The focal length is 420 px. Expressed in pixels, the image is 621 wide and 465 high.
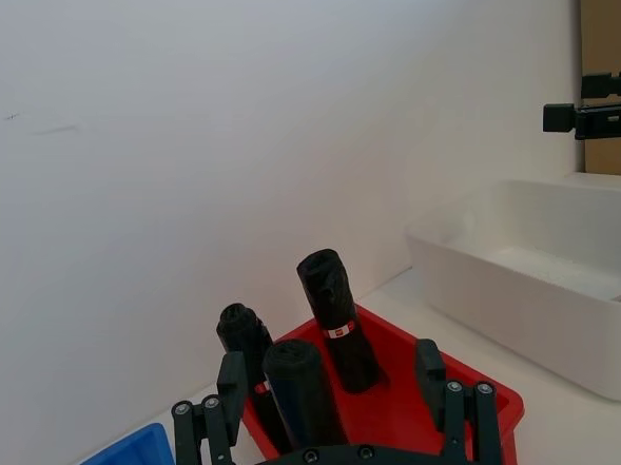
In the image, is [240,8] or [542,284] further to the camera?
[240,8]

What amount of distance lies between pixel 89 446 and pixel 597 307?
1.766 ft

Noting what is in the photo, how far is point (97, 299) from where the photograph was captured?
0.455 metres

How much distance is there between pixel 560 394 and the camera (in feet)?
1.261

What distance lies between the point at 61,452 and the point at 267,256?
31.9 cm

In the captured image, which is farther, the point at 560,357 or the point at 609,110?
the point at 560,357

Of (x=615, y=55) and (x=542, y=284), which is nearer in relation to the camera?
(x=542, y=284)

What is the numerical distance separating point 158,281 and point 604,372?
0.449 m

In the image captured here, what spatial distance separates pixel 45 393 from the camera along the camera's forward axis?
1.469ft

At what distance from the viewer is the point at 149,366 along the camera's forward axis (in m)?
0.498

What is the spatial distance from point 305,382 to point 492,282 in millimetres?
237

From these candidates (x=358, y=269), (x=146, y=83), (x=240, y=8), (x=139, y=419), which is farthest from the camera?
(x=358, y=269)

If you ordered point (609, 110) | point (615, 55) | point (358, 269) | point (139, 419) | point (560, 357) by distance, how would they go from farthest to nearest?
point (615, 55)
point (358, 269)
point (139, 419)
point (560, 357)
point (609, 110)

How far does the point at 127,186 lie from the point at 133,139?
50 mm

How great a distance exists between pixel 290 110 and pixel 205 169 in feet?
0.433

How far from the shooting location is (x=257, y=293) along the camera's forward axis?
1.803 feet

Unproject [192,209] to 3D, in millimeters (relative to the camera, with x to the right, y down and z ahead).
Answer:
(-138, -27, 487)

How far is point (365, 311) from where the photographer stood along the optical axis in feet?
1.551

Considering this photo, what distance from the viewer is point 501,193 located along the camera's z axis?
0.588 meters

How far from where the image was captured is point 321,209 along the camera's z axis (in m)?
0.571

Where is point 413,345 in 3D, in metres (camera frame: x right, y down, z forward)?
(0.098, 0.107, 0.397)

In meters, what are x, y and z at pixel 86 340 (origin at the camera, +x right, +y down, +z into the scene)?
(-0.246, 0.118, 0.457)

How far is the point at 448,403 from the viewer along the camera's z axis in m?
0.150
